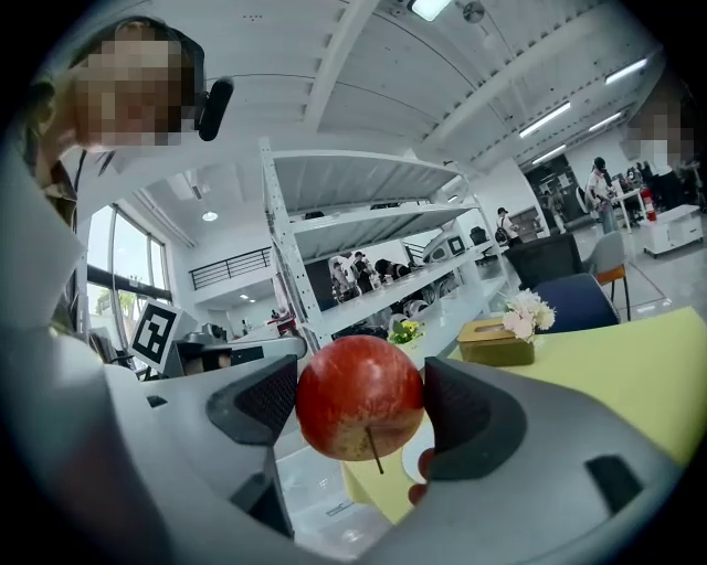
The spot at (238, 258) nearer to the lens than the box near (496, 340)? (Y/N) N
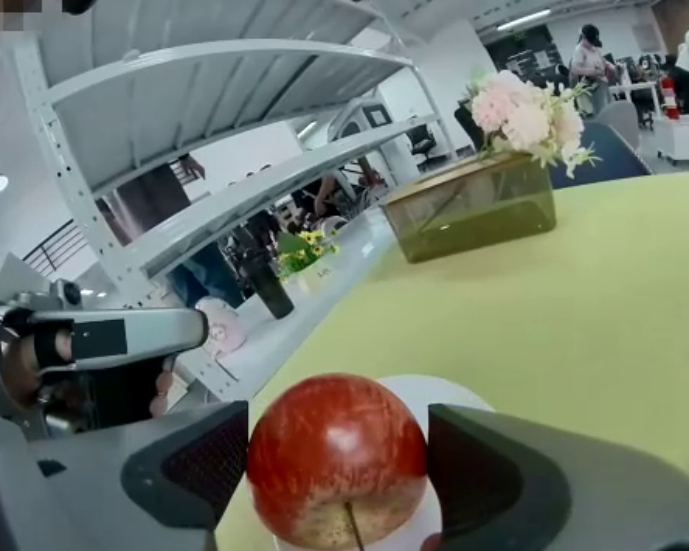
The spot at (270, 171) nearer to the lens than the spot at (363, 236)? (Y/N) Y
